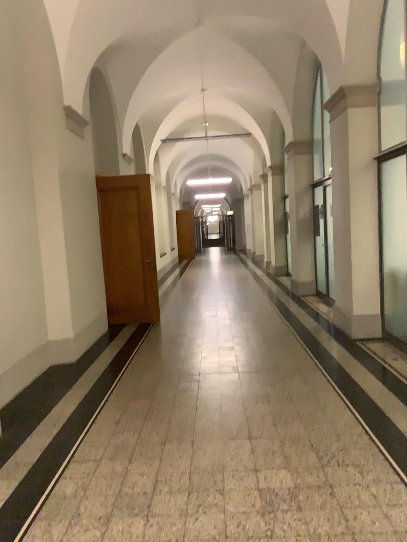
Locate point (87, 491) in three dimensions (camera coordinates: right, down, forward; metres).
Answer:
(-0.68, 1.29, 2.62)

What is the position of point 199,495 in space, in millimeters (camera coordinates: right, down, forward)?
(-28, 1262, 2518)

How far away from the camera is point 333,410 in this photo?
3.54m

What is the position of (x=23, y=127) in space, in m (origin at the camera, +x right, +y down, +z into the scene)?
(-1.92, -1.51, 4.79)

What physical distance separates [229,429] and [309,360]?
1.78m

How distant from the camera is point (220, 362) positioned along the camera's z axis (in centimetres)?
486

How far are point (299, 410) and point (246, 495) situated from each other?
120cm

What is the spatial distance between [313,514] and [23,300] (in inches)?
135

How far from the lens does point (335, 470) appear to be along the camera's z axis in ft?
8.89

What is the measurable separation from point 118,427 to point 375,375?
7.77ft

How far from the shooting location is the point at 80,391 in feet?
13.8

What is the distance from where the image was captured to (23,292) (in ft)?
15.0

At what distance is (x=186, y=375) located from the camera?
4.53m

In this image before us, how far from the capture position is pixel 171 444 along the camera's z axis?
3.13m

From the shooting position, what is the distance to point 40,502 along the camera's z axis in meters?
2.54

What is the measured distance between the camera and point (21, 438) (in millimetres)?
3346
